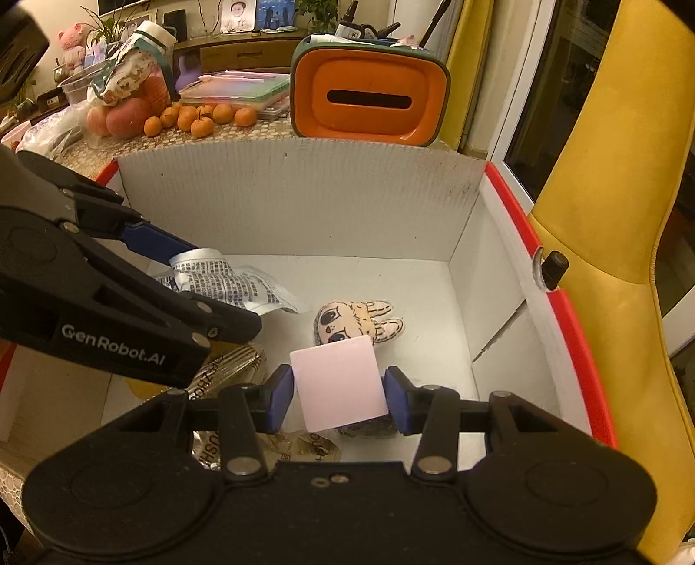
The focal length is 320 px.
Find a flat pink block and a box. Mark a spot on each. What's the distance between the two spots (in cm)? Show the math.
Flat pink block: pixel (336, 382), depth ≈ 13.3 cm
Box: pixel (512, 242), depth ≈ 17.3 cm
Difference in the image plane ≈ 12.5 cm
Depth difference = 17.3 - 13.3 = 4.0 cm
Distance = sqrt(difference in the image plane^2 + depth difference^2) = sqrt(12.5^2 + 4.0^2) = 13.1 cm
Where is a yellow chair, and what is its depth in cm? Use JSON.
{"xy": [607, 217], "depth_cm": 25.6}
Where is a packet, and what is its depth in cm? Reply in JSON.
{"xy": [226, 283], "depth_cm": 17.2}
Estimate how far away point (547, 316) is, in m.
0.138
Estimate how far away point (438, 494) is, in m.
0.049
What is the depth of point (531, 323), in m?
0.153
